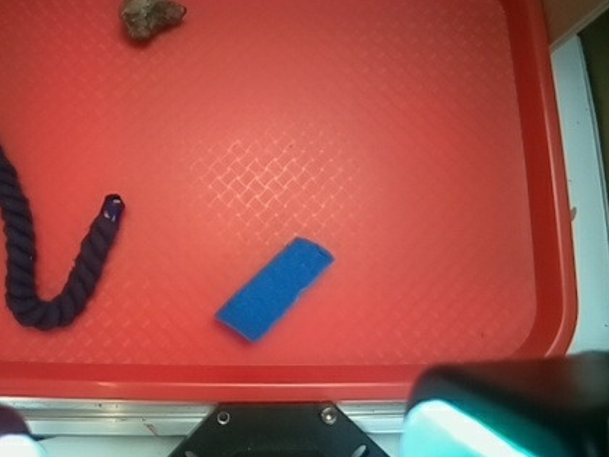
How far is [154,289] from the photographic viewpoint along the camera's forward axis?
277mm

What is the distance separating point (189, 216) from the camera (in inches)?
11.25

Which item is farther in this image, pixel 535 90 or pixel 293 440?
pixel 535 90

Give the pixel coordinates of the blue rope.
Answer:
(29, 243)

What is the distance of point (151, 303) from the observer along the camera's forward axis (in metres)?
0.276

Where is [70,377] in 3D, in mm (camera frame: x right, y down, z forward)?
(-132, 86, 254)

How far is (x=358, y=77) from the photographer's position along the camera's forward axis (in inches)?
12.33

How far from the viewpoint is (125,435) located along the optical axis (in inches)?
10.53

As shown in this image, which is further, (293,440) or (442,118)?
(442,118)

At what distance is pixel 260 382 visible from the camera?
0.871 ft

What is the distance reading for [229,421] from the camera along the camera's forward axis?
0.258 metres

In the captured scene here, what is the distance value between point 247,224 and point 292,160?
1.91 inches

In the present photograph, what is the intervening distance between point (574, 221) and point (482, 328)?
0.306 feet

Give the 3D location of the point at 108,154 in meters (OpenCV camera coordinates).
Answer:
(-0.120, -0.046, 0.284)

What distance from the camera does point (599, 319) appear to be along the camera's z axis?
317 millimetres

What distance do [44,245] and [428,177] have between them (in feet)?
0.788

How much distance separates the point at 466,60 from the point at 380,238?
0.132 metres
